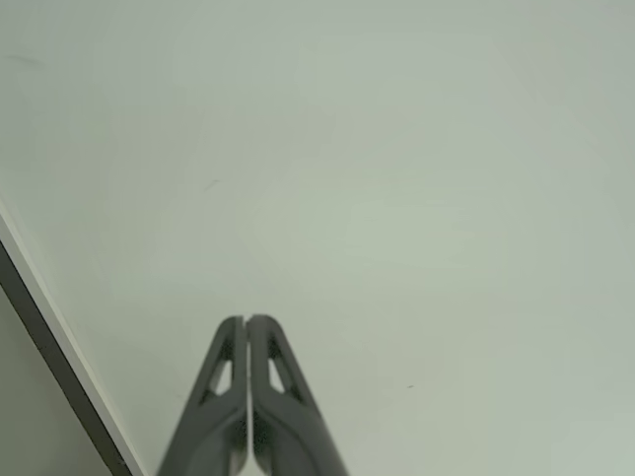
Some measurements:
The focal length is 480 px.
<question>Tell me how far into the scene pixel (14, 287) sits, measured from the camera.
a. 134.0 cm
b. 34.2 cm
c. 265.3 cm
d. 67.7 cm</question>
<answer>d</answer>
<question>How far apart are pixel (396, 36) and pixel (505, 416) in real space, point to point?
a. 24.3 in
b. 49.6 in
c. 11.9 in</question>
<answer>a</answer>
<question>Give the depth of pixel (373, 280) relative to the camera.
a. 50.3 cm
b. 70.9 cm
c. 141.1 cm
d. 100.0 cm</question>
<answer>b</answer>
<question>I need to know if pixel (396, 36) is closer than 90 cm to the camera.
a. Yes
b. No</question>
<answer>a</answer>
